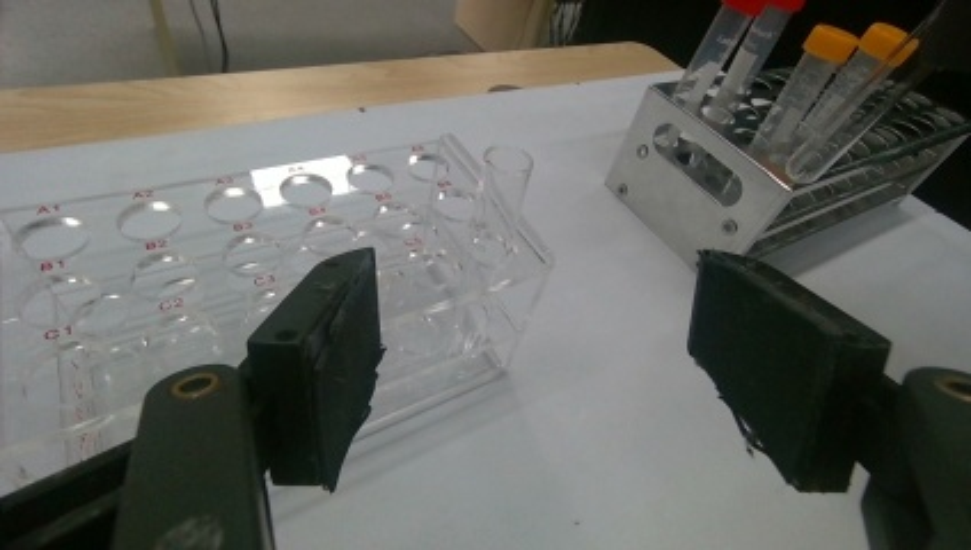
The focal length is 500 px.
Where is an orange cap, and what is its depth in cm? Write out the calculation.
Position in the image: (830, 42)
Endpoints: (811, 34), (850, 53)
Span in the image = √((850 − 811)² + (53 − 34)²) = 43 px
Physical span ≈ 2.0 cm
Distance = focal length × physical span ÷ span in the image = 500 × 2.0 ÷ 43 = 23.3 cm
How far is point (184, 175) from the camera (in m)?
0.266
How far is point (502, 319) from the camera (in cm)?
20.0
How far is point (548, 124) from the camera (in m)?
0.379
